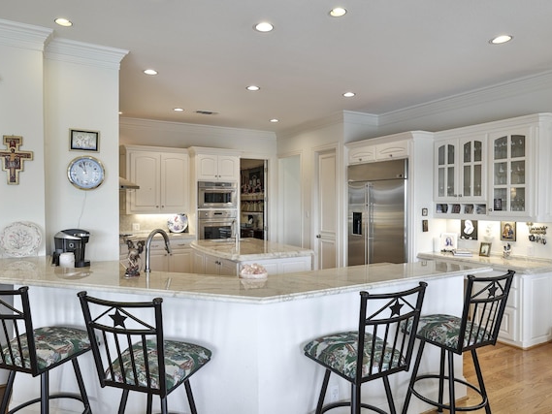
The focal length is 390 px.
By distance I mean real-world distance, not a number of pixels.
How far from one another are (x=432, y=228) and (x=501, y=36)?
2448 millimetres

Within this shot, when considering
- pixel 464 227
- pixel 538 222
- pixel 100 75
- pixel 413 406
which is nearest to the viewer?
pixel 413 406

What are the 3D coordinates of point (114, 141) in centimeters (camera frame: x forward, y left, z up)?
(328, 135, 55)

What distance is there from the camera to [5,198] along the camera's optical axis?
2.80 metres

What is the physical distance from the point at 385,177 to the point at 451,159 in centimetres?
80

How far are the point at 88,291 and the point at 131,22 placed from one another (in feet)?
6.10

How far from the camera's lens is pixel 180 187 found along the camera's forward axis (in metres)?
6.28

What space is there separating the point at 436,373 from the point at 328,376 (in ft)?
3.60

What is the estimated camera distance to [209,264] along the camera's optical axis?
175 inches

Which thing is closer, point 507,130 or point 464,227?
point 507,130

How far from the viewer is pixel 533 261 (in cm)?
411

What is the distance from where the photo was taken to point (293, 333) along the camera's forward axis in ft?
7.12

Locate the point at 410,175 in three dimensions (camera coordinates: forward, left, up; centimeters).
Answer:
(477, -161, 38)

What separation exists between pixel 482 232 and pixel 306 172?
111 inches

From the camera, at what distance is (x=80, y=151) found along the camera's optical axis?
10.3 ft

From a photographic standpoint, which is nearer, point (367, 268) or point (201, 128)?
point (367, 268)

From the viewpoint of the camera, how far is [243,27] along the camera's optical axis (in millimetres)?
2875

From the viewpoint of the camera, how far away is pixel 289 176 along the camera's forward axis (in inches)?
290

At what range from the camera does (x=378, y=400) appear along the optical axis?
250 centimetres

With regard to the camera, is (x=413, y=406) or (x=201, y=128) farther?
(x=201, y=128)

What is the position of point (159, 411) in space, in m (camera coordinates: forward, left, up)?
(2.26, 0.67, -1.18)

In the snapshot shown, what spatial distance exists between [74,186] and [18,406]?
161cm

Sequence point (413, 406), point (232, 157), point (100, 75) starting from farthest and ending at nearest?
point (232, 157) > point (100, 75) > point (413, 406)
